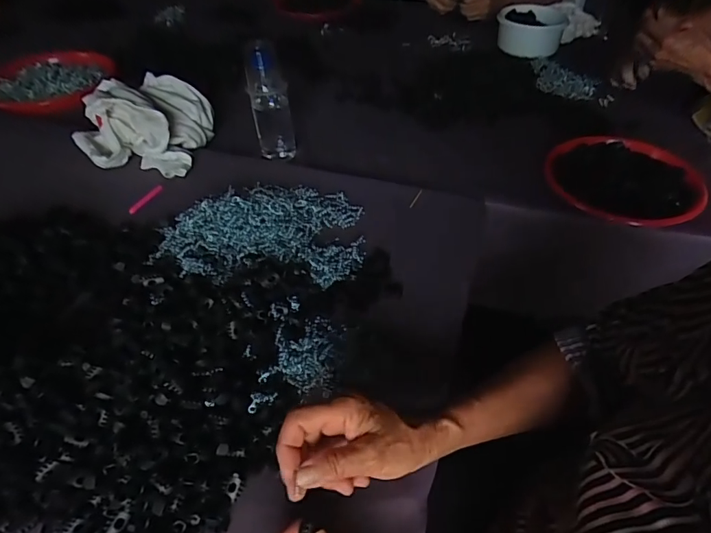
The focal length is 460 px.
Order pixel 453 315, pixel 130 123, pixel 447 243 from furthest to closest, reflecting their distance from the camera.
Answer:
1. pixel 130 123
2. pixel 447 243
3. pixel 453 315

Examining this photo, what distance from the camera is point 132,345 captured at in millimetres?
469

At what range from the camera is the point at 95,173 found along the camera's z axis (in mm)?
730

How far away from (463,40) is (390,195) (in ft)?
2.198

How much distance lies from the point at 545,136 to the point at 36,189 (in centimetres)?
86.1

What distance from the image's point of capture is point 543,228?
2.118ft

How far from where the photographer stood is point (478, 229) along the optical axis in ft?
2.150

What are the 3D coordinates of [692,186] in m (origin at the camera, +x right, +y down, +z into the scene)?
(0.510, -0.122, 0.650)

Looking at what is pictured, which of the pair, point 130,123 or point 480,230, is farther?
point 130,123

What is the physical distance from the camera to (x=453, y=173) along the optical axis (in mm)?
882

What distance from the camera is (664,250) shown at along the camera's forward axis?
64.2cm

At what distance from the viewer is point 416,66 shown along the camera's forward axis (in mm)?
1185

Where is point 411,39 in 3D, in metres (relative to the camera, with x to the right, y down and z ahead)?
(0.147, -0.592, 1.165)

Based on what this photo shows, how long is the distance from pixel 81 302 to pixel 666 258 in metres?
0.783

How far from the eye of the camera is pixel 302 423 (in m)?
0.337

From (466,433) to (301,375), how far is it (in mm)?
180

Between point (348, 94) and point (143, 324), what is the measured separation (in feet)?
2.185

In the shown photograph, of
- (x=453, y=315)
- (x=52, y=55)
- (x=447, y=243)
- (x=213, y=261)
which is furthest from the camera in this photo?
(x=52, y=55)

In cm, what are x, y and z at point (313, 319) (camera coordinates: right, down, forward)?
(-4.5, 5.9, 51.7)

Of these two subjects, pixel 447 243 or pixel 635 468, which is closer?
pixel 635 468

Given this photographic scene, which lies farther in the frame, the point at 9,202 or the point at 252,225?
the point at 9,202

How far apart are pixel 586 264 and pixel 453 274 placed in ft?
0.672

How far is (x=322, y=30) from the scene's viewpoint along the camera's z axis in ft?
3.990
